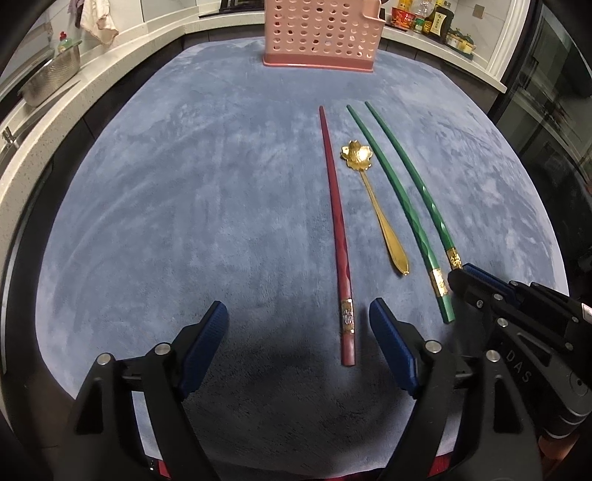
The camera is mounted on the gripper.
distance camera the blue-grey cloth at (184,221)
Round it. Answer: It's roughly 0.15 m from the lens.
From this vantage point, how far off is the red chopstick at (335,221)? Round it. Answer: Approximately 0.15 m.
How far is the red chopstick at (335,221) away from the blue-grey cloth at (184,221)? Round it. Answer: About 0.11 m, straight-line.
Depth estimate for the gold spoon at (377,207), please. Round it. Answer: It's roughly 0.16 m from the lens.
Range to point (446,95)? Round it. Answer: Close to 0.31 m.
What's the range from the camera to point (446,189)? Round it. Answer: Point (446,189) sits about 0.18 m away.
